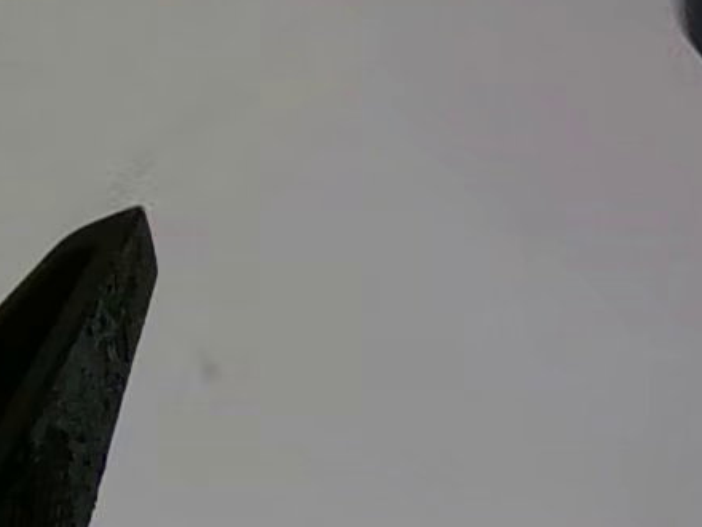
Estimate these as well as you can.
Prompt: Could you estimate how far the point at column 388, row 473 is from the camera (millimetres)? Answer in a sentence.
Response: The estimated depth of the point at column 388, row 473 from the camera is 396 mm.

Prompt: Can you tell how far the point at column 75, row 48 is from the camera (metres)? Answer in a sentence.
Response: The distance from the camera to the point at column 75, row 48 is 0.428 m.

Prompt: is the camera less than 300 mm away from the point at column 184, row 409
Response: No.

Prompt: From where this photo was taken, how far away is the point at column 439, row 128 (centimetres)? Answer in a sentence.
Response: In this image, the depth of the point at column 439, row 128 is roughly 45.3 cm.

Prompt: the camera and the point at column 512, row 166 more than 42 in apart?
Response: No.

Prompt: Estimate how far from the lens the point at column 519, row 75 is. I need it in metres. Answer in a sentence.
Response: The distance from the camera to the point at column 519, row 75 is 0.471 m.

